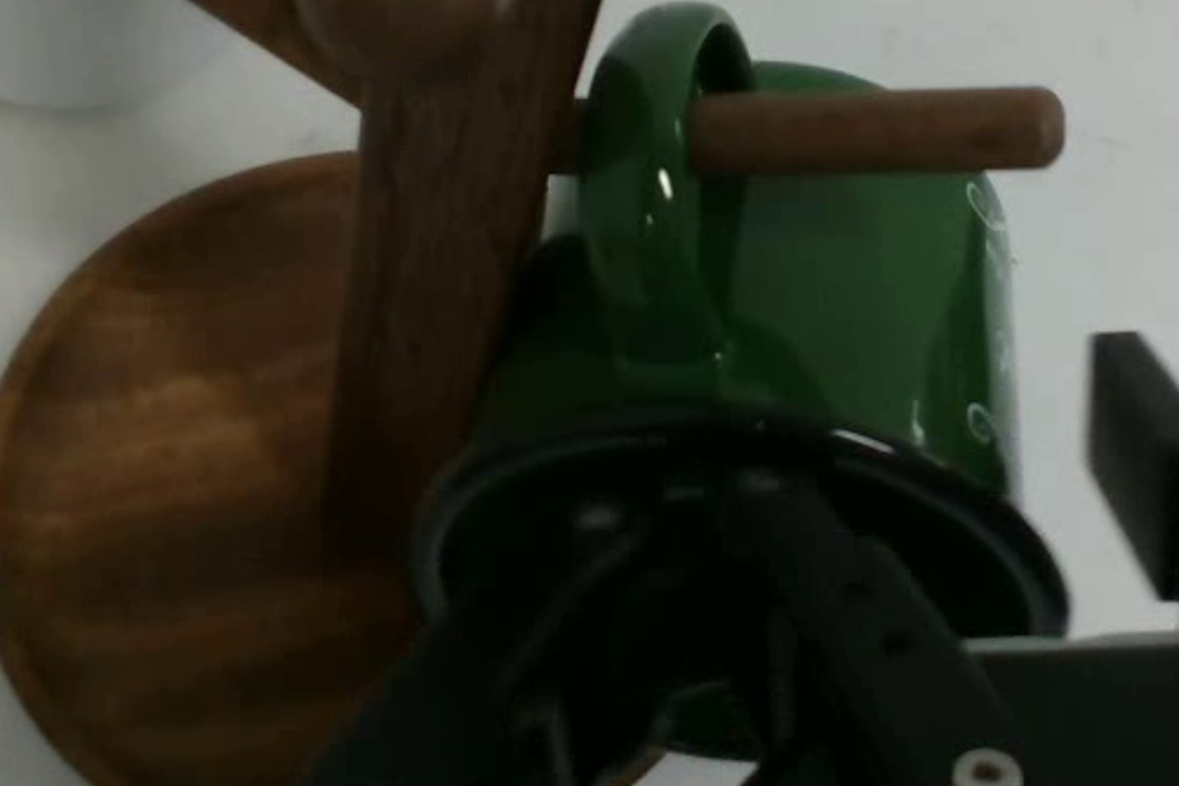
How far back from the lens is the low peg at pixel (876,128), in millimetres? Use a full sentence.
The low peg at pixel (876,128) appears at a camera distance of 160 mm.
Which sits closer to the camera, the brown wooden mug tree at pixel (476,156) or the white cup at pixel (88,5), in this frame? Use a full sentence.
In this photo, of the brown wooden mug tree at pixel (476,156) and the white cup at pixel (88,5), the one closer to the camera is the brown wooden mug tree.
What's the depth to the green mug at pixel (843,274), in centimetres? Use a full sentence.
The camera sees the green mug at pixel (843,274) at a depth of 18.3 cm.
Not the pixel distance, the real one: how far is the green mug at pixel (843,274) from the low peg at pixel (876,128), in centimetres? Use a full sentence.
From the green mug at pixel (843,274) to the low peg at pixel (876,128) it is 2.8 cm.
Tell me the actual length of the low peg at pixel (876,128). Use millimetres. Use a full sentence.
Judging from the image, the low peg at pixel (876,128) is about 42 mm long.
